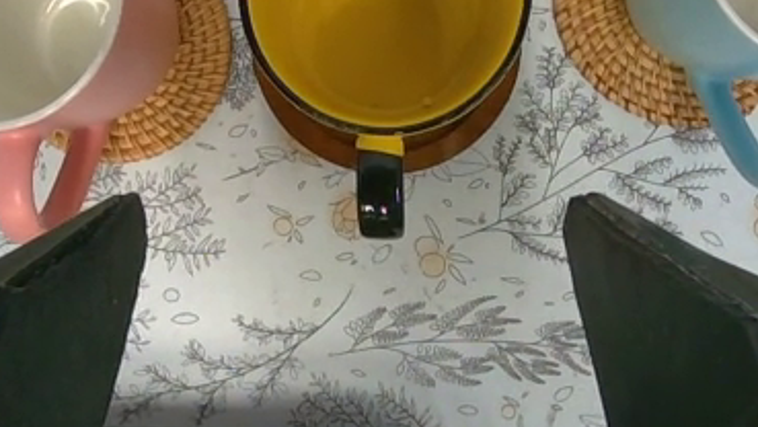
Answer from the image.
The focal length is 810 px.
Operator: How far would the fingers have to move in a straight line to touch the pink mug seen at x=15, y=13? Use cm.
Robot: Around 21.6 cm
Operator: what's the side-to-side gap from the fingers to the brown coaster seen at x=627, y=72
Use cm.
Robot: 10.9 cm right
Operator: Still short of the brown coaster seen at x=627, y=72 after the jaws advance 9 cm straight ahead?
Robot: Yes
